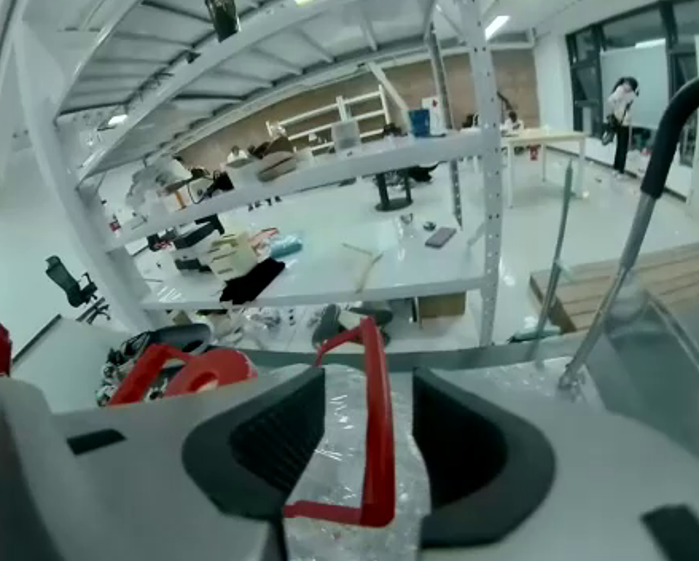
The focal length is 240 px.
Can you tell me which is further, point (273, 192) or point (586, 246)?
point (586, 246)

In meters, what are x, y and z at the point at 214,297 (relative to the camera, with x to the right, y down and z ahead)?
(-0.637, 0.088, 1.064)

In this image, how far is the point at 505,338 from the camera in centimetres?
117.2

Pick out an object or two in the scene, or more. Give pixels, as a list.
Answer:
- red handle [376, 413]

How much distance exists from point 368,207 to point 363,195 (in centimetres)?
69.4

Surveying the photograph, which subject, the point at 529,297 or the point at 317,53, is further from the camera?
the point at 529,297

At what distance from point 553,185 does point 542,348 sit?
3192 mm

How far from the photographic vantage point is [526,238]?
5.962ft

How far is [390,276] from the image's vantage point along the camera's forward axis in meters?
0.85

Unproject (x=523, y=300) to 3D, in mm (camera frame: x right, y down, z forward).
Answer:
(1109, 151, 1335)

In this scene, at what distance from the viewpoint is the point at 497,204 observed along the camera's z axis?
0.56 metres

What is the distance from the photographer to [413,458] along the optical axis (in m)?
0.49

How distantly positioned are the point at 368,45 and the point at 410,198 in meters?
2.53

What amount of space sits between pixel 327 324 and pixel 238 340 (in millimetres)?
581

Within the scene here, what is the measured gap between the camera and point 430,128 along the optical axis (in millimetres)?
706

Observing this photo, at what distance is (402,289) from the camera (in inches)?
31.12

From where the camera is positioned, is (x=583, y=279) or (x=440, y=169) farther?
(x=440, y=169)

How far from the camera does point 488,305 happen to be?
764mm
